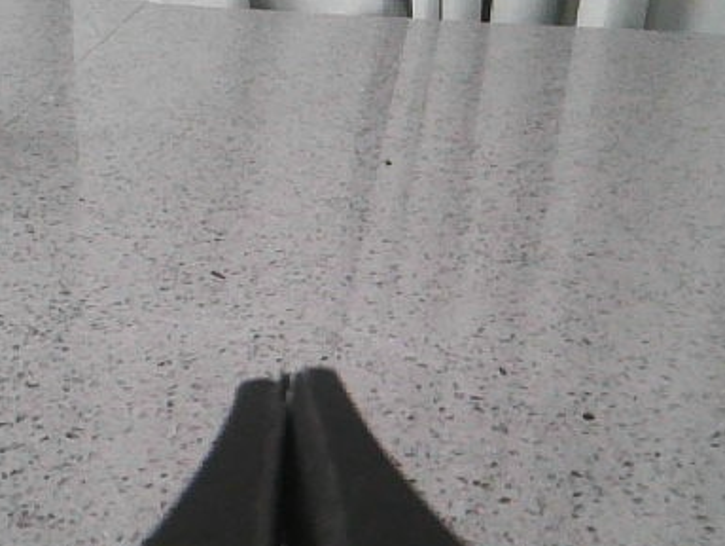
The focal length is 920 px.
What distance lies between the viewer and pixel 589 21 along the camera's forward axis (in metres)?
0.635

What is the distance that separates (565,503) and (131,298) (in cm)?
14.6

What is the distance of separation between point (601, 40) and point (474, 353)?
370 mm

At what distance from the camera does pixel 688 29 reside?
2.157ft

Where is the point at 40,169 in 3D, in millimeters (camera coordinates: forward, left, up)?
(379, 135, 43)

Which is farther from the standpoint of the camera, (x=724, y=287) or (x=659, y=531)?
(x=724, y=287)

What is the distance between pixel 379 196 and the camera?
37.6 centimetres

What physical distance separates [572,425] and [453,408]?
31 mm

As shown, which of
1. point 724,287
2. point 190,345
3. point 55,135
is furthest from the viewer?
point 55,135

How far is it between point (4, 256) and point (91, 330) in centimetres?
5.9

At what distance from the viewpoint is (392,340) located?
288 mm

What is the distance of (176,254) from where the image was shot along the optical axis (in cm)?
32.4

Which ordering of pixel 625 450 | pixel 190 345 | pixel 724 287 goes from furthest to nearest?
pixel 724 287
pixel 190 345
pixel 625 450

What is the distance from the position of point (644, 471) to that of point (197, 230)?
17.5 centimetres

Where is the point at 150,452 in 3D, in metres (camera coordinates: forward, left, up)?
(0.237, 0.054, -0.045)

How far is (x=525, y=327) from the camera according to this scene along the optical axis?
0.299 m

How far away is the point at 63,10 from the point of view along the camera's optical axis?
591 mm

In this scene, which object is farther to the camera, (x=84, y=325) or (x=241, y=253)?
(x=241, y=253)

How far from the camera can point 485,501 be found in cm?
23.2

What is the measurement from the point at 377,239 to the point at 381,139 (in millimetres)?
100

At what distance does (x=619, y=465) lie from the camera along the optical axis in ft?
0.809

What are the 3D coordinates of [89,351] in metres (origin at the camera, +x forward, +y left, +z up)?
(0.271, 0.080, -0.023)
